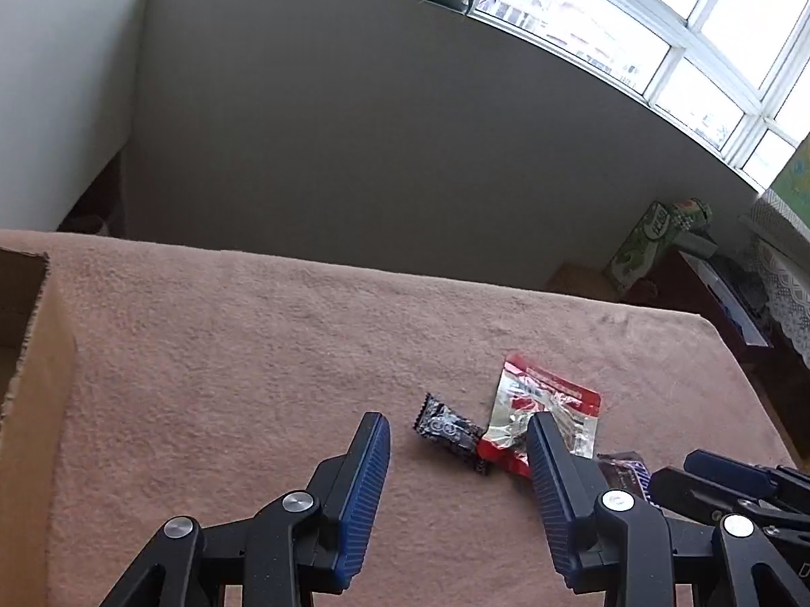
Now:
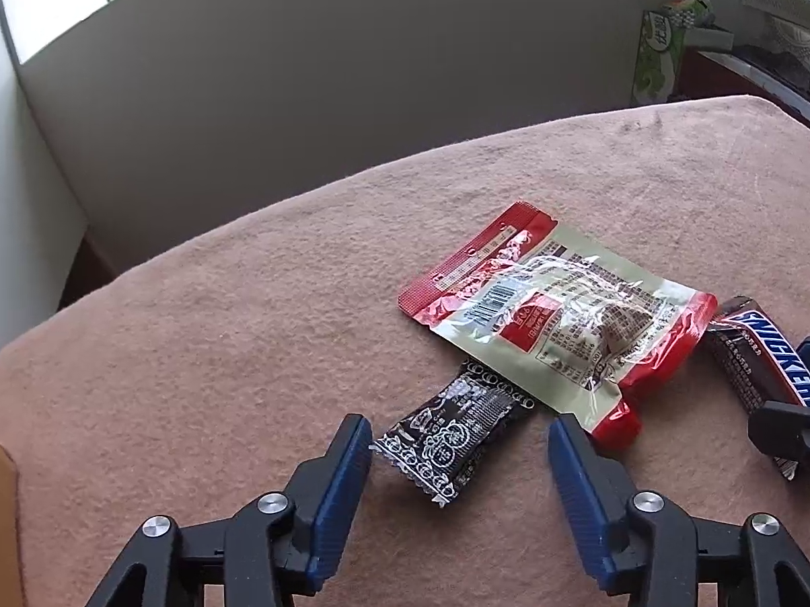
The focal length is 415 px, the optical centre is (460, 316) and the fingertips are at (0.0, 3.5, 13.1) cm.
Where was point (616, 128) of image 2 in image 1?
[598, 317]
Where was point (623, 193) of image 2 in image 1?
[587, 366]
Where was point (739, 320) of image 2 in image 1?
[628, 464]
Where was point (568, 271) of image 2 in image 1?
[548, 398]
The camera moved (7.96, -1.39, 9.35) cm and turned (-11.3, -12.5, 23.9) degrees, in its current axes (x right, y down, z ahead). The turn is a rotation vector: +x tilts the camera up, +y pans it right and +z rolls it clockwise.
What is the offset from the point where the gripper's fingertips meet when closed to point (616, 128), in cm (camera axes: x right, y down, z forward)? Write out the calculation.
Same point in image 1: (598, 317)
Lens distortion: too large to triangulate
Estimated depth ~ 24.2 cm
Right of the camera ~ 10.4 cm
Down from the camera ~ -12.5 cm
Offset = (right, down, depth) - fingertips = (10.4, -12.5, 24.2) - (0.0, 3.5, 13.1) = (10.4, -16.0, 11.1) cm
Between the fingers? no
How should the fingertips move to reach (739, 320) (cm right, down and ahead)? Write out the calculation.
Same point in image 1: (628, 464)
Lens distortion: too large to triangulate
Estimated depth ~ 12.9 cm
Right of the camera ~ 10.4 cm
Down from the camera ~ 0.2 cm
Offset = (right, down, depth) - fingertips = (10.4, 0.2, 12.9) - (0.0, 3.5, 13.1) = (10.4, -3.3, -0.2) cm
Between the fingers? no
